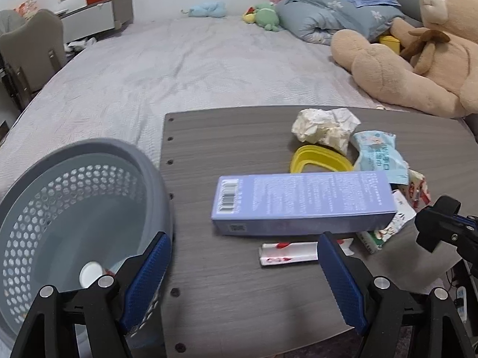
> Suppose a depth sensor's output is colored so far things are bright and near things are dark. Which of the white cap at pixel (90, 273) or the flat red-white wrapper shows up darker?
the flat red-white wrapper
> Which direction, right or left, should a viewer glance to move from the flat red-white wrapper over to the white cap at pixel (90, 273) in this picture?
left
